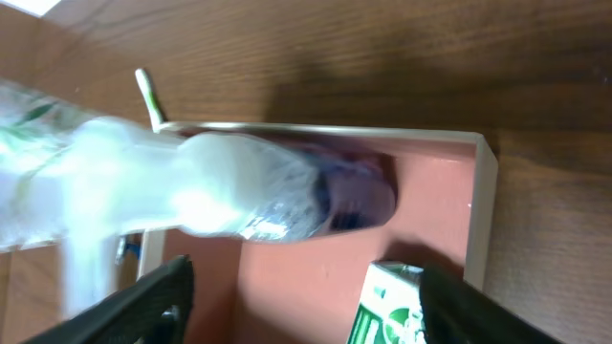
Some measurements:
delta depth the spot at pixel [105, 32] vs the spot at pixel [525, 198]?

32.8 cm

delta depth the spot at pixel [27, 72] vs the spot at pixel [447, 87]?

54.2 cm

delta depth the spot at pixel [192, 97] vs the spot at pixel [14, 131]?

22.3 cm

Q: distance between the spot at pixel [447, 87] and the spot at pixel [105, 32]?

53.3 cm

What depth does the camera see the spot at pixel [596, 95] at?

15.1 cm

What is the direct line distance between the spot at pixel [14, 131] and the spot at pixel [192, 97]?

23.2 cm

